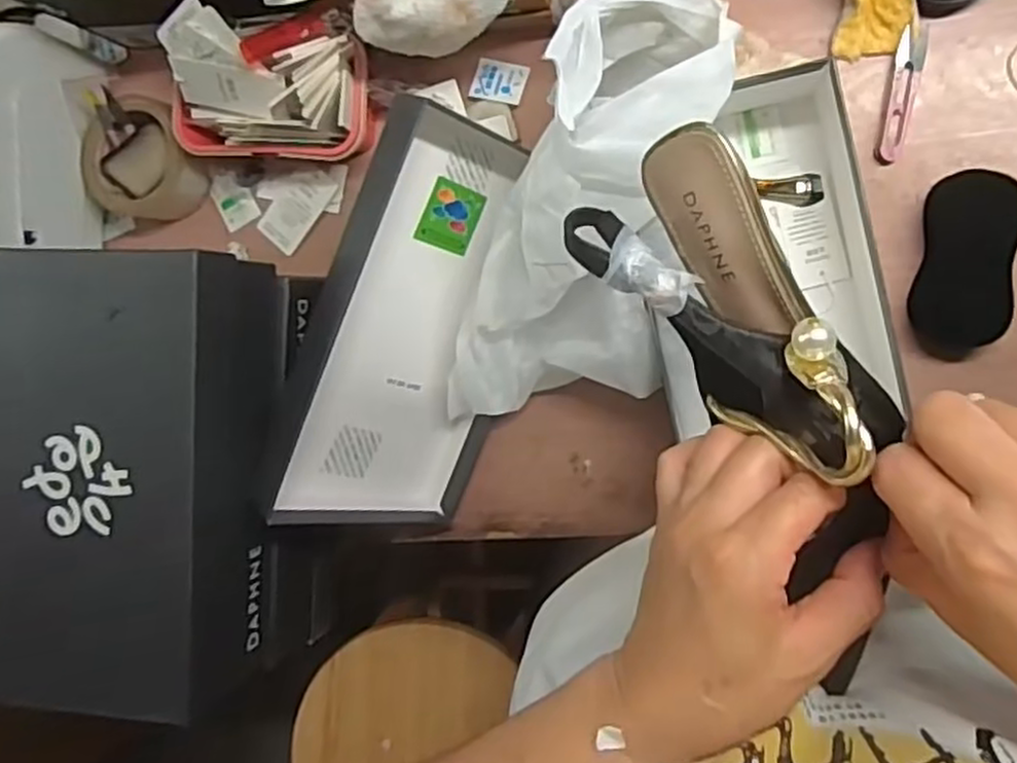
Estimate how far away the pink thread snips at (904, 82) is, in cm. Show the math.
Edges: (919, 17), (882, 164)
Actual size ~ 11.6 cm
Size in the image = sqrt((919 - 882)**2 + (164 - 17)**2) = 152 px
Focal length ~ 760 px
Distance from the camera = focal length * actual size / size in the image = 760 * 11.6 / 152 = 58.0 cm
